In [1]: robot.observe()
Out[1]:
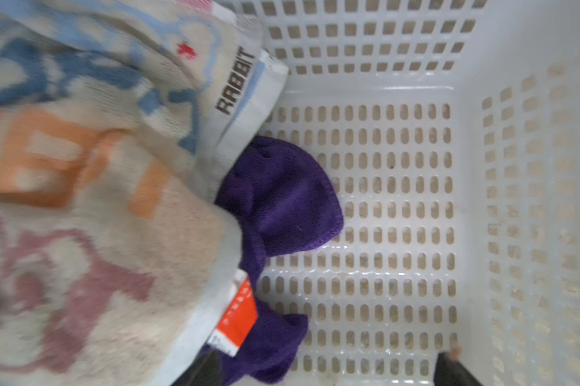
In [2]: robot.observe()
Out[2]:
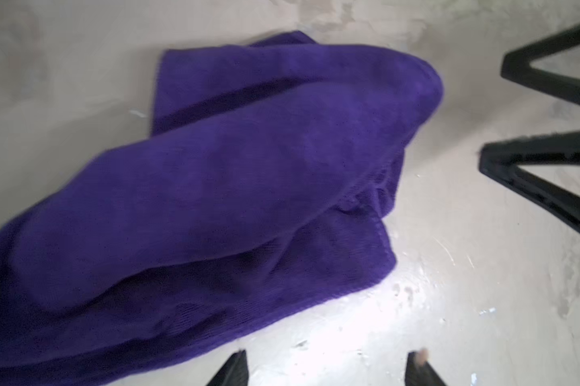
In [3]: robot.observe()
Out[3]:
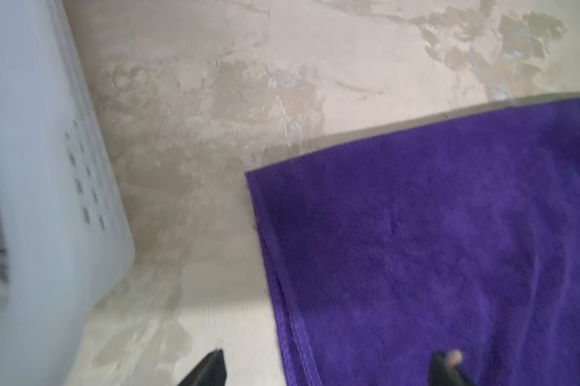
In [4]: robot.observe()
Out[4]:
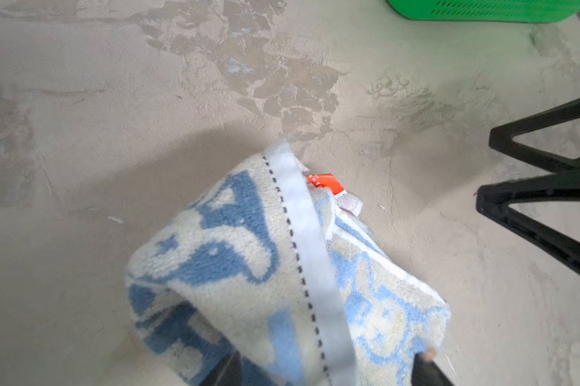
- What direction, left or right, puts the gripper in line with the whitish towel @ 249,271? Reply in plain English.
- The answer is left.
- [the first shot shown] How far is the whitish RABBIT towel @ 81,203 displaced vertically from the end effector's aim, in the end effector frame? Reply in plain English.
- Moving 3.2 centimetres up aligns it.
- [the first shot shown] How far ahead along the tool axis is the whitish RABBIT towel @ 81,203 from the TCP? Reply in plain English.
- Something like 3.5 centimetres.
